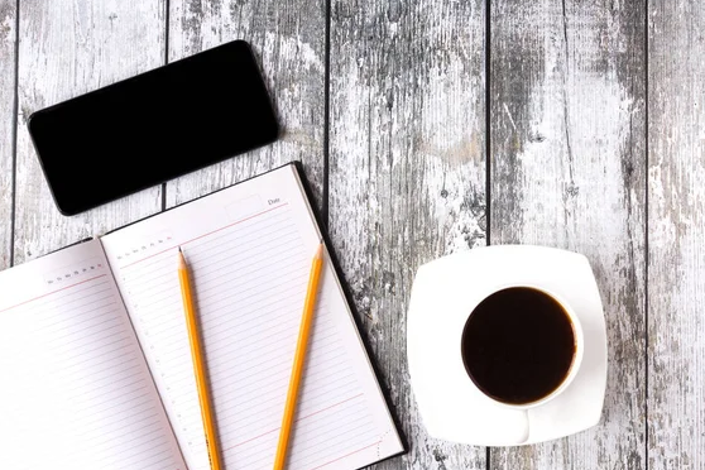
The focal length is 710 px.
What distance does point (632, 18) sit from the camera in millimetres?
699

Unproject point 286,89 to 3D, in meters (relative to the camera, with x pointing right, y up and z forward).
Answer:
(-0.07, 0.14, 0.71)

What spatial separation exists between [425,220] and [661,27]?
303mm

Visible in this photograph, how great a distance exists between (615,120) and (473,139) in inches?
5.6

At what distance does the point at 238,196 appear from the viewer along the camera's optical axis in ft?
2.26

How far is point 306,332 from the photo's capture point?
2.22 ft

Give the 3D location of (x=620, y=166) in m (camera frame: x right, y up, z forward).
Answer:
(0.26, 0.07, 0.69)

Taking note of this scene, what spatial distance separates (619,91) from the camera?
697 mm

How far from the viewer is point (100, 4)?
28.3 inches

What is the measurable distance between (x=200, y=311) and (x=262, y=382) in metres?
0.09

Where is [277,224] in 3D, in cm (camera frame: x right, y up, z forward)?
(-7, 1, 69)

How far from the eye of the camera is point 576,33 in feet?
2.29

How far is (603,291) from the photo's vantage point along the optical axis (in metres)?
0.69

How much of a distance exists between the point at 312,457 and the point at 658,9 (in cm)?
55

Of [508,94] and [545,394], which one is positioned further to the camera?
[508,94]

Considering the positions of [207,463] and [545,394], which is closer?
[545,394]

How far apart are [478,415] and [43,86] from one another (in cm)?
53

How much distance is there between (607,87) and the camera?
2.29ft

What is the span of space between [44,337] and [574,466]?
521 mm

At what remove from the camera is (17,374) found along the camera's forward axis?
0.68 meters
